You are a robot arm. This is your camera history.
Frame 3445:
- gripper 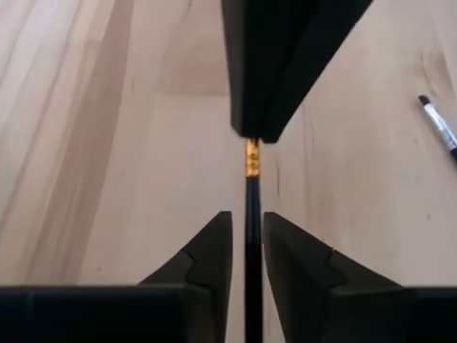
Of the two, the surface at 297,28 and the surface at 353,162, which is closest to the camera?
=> The surface at 297,28
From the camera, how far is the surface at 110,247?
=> 154 mm
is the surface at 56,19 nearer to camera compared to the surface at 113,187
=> No
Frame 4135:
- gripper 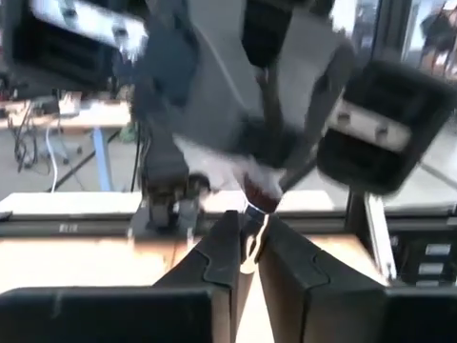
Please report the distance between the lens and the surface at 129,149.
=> 3499 mm
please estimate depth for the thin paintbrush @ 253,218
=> 91 mm
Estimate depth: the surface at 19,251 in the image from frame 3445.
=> 154 mm
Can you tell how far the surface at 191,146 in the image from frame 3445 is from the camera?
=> 178 mm
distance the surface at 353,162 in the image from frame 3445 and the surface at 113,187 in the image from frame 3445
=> 133 mm
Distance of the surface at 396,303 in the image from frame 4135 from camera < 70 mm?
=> Yes
